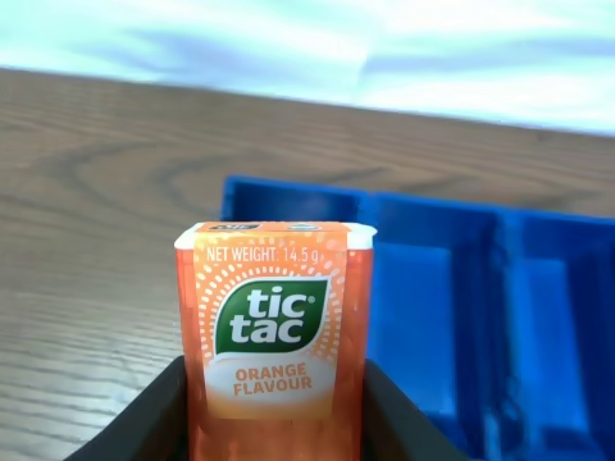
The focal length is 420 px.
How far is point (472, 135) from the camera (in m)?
0.404
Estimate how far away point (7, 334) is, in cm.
31.9
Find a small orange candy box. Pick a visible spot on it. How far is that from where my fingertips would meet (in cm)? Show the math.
Where the fingertips would meet: pixel (268, 385), depth ≈ 9.6 cm
Small orange candy box: pixel (273, 275), depth ≈ 7.2 cm
Ahead = object depth - fingertip depth = 7.2 - 9.6 = -2.4 cm
Right of the fingertips ≈ 0.1 cm
Down from the fingertips ≈ -2.8 cm
Total distance = sqrt(ahead^2 + right^2 + down^2) = sqrt((-2.4)^2 + 0.1^2 + (-2.8)^2) = 3.7 cm
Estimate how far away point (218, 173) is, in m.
0.376
